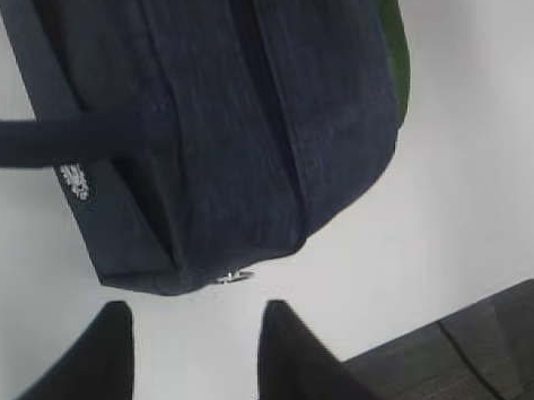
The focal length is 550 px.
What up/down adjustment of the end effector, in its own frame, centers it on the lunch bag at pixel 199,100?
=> up 0.038 meters
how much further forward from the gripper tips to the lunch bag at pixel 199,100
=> 0.091 meters
